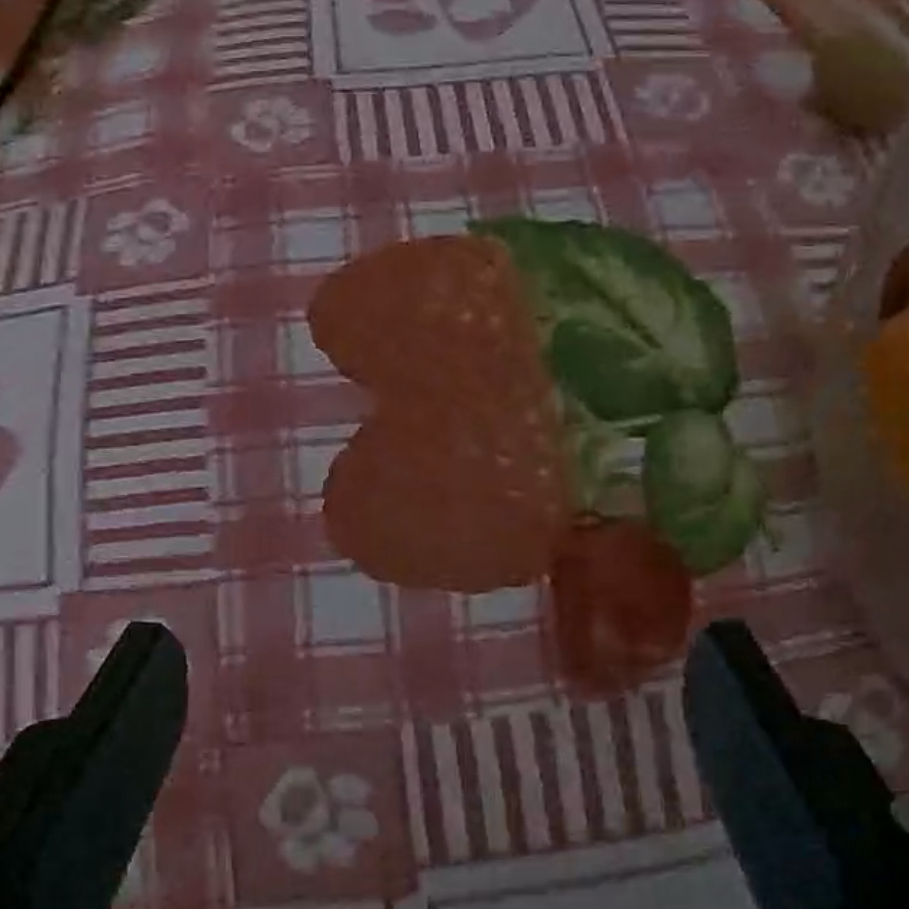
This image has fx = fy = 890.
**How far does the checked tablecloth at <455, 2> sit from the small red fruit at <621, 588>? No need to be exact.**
around 0.16 m

